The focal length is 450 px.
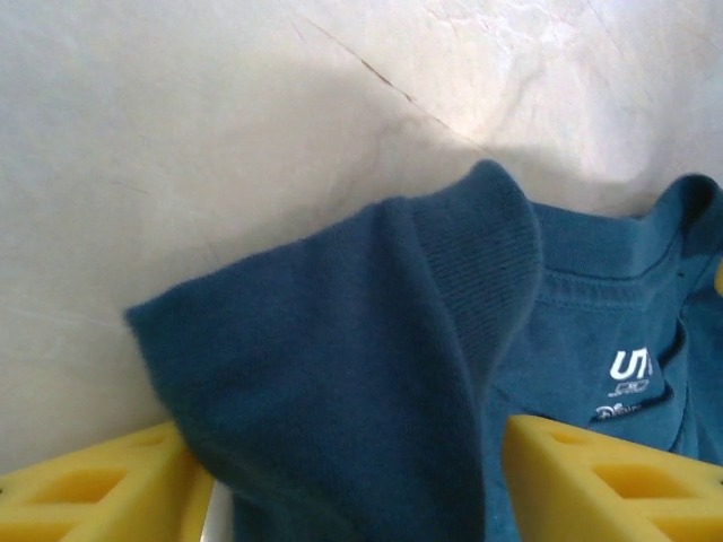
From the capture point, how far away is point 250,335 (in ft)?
0.244

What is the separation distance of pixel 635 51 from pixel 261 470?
0.206 metres

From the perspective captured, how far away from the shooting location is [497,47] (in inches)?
5.25

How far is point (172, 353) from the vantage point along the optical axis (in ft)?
0.245

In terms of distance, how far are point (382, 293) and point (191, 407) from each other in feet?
0.126

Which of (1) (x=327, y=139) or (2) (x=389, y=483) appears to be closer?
(2) (x=389, y=483)

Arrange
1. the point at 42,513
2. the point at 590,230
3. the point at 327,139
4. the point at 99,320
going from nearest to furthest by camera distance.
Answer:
the point at 42,513 → the point at 99,320 → the point at 327,139 → the point at 590,230

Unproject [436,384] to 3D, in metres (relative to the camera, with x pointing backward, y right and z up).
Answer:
(-0.077, 0.014, -0.020)

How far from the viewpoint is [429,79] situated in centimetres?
12.0

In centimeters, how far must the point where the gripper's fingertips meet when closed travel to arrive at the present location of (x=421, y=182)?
6.8

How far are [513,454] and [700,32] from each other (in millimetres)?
233

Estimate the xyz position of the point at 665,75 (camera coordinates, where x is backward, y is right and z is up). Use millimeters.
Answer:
(-192, 136, 87)

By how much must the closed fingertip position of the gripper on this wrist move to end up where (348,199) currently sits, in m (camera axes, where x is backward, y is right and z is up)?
(-0.016, -0.002, 0.053)

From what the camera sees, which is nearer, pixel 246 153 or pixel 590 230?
pixel 246 153

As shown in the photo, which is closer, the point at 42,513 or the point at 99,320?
the point at 42,513

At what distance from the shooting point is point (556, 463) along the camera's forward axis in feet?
0.228

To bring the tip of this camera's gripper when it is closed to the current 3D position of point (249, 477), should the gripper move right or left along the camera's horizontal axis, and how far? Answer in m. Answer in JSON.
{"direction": "left", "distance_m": 0.019}

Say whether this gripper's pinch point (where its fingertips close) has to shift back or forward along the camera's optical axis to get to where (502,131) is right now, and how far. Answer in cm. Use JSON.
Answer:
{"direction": "forward", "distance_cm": 4.4}

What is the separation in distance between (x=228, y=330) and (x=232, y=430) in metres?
0.016

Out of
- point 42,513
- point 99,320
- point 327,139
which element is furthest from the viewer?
point 327,139

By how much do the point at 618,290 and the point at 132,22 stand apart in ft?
0.526

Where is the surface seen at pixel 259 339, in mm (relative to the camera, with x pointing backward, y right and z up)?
(-74, -16, -11)

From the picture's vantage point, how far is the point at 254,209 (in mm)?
96

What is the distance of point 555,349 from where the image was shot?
142 millimetres

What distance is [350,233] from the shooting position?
0.286 feet

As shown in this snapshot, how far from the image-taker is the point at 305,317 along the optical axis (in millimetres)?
78

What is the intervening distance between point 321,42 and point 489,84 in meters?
0.058
